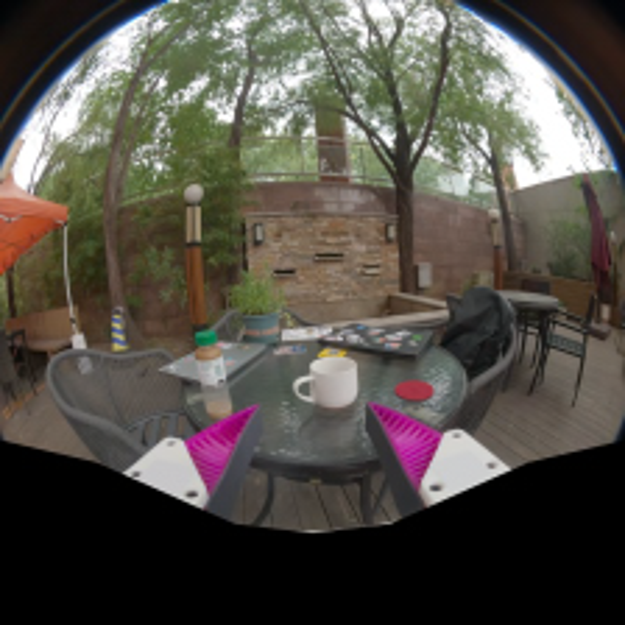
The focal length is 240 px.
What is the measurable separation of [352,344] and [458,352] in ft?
1.314

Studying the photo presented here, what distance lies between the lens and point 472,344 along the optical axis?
0.713 metres

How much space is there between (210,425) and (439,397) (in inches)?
17.82

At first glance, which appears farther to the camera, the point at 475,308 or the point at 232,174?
the point at 232,174

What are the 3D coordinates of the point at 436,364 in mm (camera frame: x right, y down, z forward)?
(338, 143, 595)

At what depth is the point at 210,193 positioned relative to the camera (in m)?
2.464

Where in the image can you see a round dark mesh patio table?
[302,433]

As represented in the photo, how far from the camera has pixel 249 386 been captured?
55.4 cm

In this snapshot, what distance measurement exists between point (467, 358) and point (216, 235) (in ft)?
8.770

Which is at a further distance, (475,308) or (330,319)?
(330,319)

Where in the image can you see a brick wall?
(336, 246)

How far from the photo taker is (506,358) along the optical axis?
589 millimetres

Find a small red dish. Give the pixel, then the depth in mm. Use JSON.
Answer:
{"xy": [417, 392], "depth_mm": 468}

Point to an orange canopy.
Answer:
(26, 224)

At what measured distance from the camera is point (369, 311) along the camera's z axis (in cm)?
412.4

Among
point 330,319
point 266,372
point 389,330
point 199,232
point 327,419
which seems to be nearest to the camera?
point 327,419

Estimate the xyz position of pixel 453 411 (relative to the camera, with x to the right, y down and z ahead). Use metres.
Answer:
(0.269, 0.191, 0.381)

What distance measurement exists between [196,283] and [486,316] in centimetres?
247.9

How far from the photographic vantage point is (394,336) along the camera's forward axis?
31.89 inches

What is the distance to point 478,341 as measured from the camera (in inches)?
27.36

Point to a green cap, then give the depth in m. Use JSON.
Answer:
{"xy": [207, 339], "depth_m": 0.392}

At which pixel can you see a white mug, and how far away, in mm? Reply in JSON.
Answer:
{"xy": [330, 380], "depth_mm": 422}

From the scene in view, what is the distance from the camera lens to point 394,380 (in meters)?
0.535
